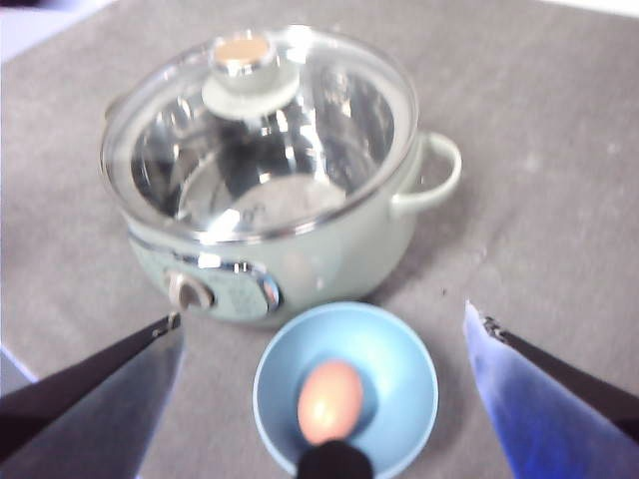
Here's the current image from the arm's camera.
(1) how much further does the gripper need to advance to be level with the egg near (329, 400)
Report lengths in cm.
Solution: Around 14.2 cm
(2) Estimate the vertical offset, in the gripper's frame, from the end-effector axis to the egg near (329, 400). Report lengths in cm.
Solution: Down 14.2 cm
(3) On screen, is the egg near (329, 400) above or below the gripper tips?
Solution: Below
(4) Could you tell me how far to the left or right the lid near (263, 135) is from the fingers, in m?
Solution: Left 0.065 m
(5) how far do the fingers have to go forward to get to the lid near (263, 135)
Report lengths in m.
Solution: Around 0.352 m
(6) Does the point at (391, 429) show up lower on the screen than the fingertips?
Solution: Yes
